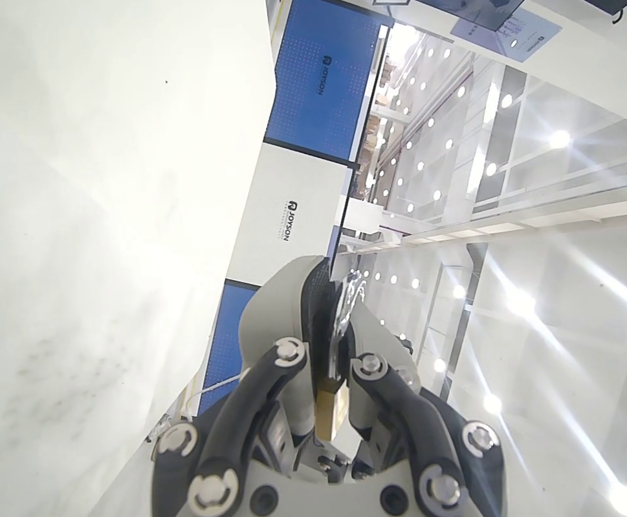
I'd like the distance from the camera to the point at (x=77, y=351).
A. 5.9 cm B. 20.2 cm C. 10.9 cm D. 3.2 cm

B. 20.2 cm

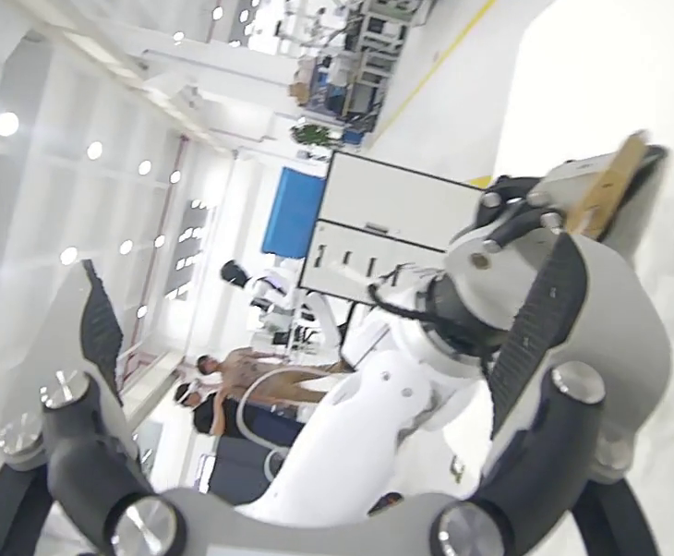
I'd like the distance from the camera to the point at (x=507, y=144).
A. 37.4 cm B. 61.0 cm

B. 61.0 cm

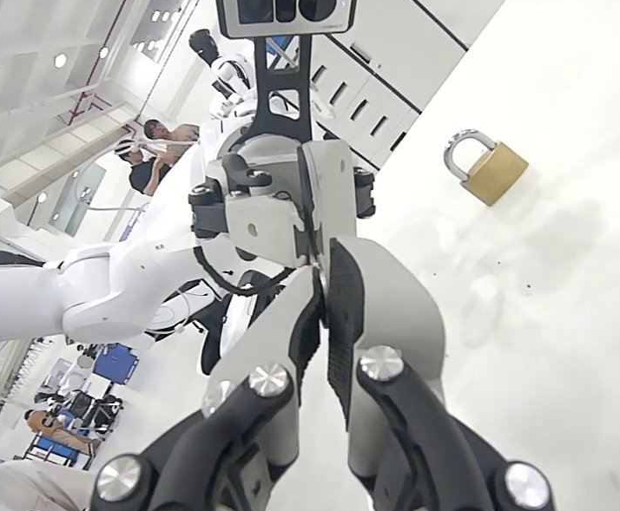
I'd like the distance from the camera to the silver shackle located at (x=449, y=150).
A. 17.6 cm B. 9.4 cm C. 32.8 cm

C. 32.8 cm

